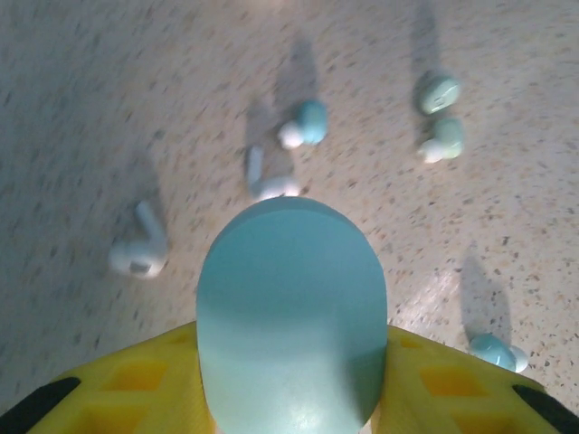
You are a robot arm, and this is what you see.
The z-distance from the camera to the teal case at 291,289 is 2.8 inches.
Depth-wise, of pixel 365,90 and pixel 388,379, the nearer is pixel 388,379.
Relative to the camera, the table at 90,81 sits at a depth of 6.5 inches.
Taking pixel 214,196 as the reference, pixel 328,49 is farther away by 1.1 inches.
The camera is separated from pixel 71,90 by 6.4 inches.
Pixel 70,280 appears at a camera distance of 5.7 inches.
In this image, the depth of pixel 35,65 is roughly 6.4 inches.
